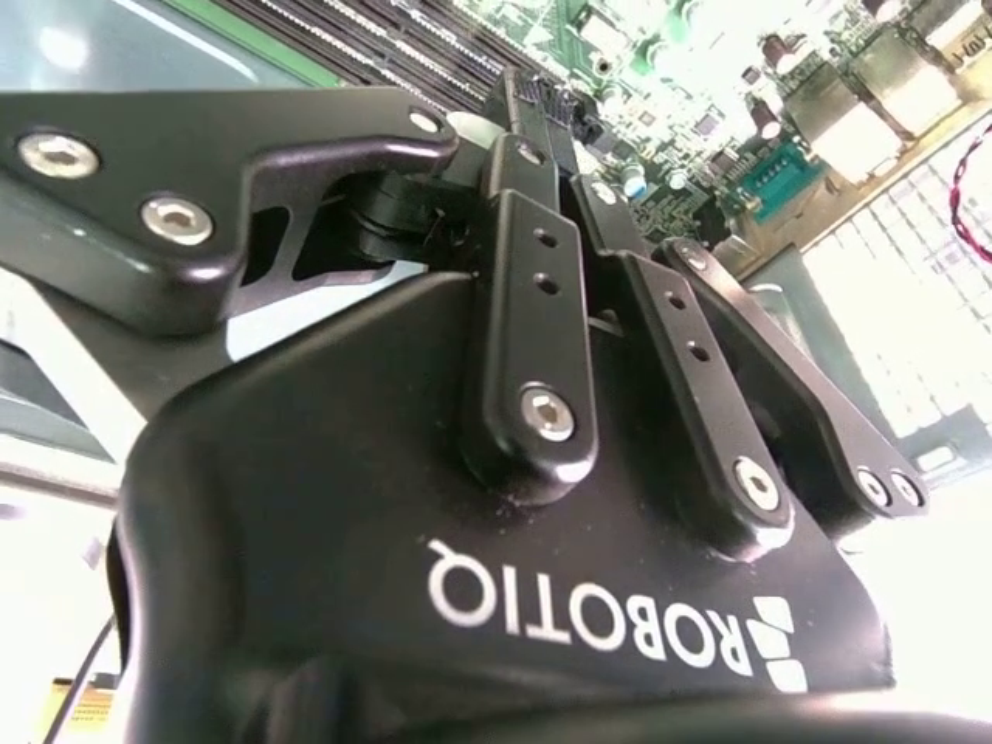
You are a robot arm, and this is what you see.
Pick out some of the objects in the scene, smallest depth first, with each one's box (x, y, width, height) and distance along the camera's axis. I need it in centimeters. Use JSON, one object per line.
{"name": "red twisted wire", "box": [950, 122, 42, 142], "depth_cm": 16.6}
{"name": "green circuit board", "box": [456, 0, 423, 234], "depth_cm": 20.0}

